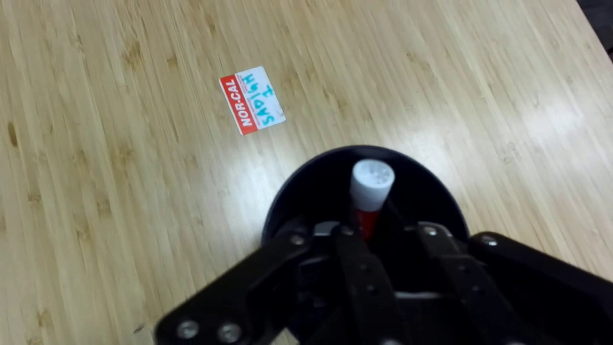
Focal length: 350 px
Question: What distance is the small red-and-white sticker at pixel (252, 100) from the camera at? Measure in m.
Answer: about 0.274 meters

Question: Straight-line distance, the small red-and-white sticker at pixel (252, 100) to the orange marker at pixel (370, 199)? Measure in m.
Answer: about 0.156 meters

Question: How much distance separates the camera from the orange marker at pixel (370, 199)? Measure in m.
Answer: about 0.152 meters

